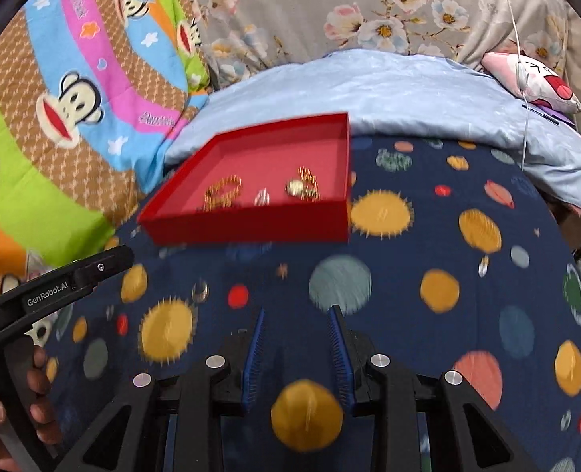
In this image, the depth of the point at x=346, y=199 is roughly 18.9 centimetres.
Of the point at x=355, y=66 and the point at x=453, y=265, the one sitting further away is the point at x=355, y=66.
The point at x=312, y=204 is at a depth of 19.5 centimetres.
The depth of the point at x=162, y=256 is 26.9 centimetres.
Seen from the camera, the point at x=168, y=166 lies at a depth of 49.0 centimetres.
